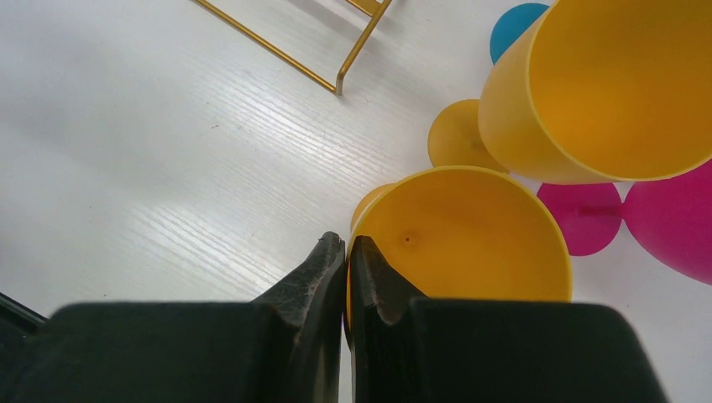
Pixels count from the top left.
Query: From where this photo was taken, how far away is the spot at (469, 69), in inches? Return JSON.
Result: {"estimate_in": 11.7}
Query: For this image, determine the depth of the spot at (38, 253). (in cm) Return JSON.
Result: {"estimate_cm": 28.0}
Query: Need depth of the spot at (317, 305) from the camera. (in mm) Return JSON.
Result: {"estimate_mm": 80}
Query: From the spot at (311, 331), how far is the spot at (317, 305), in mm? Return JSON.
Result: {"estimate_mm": 12}
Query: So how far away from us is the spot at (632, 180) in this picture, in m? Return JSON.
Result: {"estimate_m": 0.130}
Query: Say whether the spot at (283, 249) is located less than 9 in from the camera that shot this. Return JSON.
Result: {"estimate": false}
